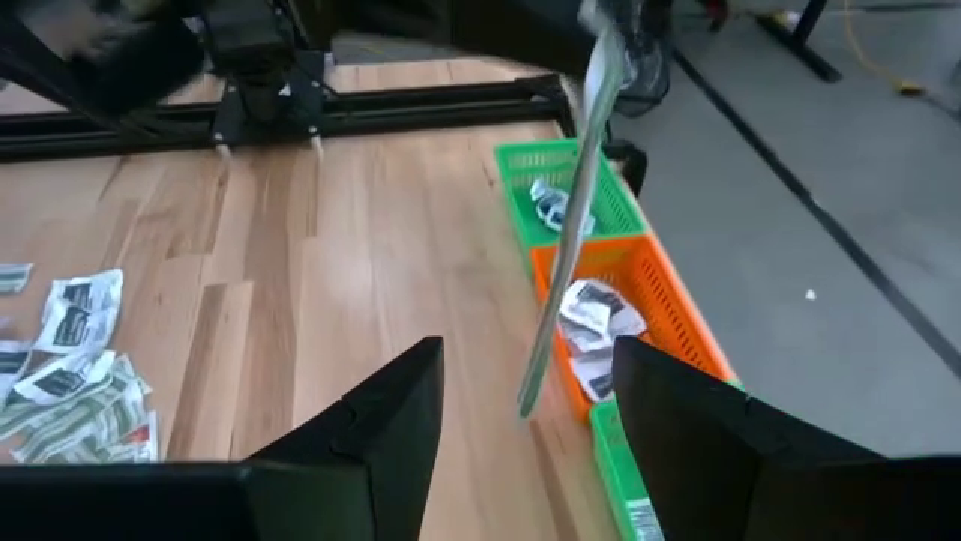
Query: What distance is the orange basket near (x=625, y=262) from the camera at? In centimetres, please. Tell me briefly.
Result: The depth is 45 centimeters.
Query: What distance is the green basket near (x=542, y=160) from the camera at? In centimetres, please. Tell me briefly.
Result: The depth is 53 centimeters.
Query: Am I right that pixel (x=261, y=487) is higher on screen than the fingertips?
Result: No.
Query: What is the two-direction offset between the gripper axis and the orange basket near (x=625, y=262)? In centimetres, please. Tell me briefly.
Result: It's 11 centimeters to the right and 9 centimeters down.
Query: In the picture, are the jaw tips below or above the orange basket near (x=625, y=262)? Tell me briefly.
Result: The jaw tips appear below the orange basket near (x=625, y=262) in the picture.
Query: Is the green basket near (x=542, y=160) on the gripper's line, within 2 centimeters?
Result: No.
